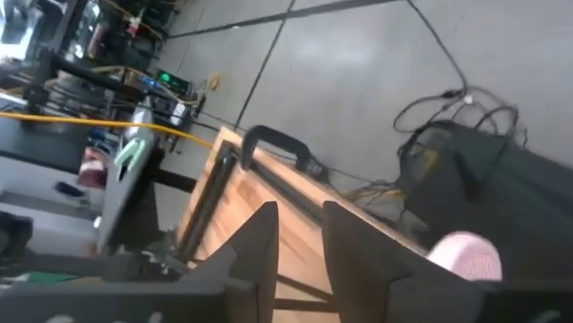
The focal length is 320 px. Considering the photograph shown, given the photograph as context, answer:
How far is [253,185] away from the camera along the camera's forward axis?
670 mm

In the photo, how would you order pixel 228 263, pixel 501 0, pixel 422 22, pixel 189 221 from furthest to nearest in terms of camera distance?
pixel 422 22
pixel 501 0
pixel 189 221
pixel 228 263

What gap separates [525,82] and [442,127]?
301 millimetres

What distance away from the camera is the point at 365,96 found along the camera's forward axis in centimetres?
172.0

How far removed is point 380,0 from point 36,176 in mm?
6534

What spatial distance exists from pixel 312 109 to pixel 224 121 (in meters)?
1.352

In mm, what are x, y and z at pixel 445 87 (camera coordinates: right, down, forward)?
(669, -311, 1362)

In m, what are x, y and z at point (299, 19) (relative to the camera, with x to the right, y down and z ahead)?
(0.103, -1.170, 2.615)

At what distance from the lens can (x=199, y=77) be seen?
437.8 centimetres

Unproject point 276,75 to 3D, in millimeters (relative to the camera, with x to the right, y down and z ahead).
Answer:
(-84, -701, 2611)

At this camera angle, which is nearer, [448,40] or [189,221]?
[189,221]

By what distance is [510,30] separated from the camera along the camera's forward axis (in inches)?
48.21

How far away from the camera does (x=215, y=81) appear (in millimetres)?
3765

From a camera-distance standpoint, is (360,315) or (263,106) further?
(263,106)

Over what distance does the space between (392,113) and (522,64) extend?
0.522 m

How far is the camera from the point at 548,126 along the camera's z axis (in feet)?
3.390

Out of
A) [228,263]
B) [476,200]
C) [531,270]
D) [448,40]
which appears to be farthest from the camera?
[448,40]

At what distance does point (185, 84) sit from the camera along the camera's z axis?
466.0 centimetres

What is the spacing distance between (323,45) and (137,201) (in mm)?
1687

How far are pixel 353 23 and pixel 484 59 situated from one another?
3.118 ft

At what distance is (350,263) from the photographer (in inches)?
3.21

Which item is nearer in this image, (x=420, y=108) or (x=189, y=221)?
(x=189, y=221)

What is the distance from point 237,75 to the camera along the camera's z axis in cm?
329.3
